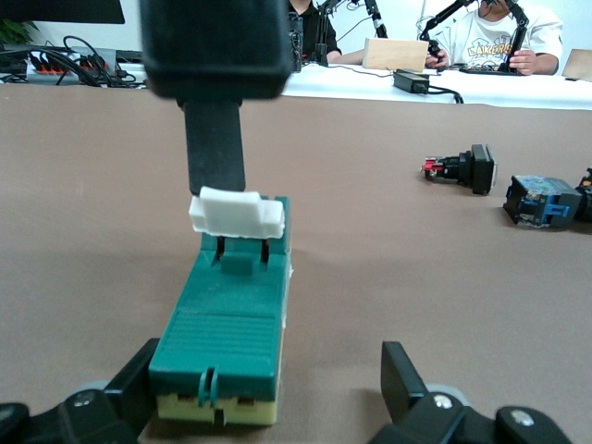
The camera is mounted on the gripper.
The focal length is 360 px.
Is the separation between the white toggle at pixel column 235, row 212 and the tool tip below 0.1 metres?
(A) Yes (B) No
A
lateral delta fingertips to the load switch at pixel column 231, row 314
left by 1.6 centimetres
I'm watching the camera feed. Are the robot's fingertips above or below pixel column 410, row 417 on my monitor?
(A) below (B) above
B
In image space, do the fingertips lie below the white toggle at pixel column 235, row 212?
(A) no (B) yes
B
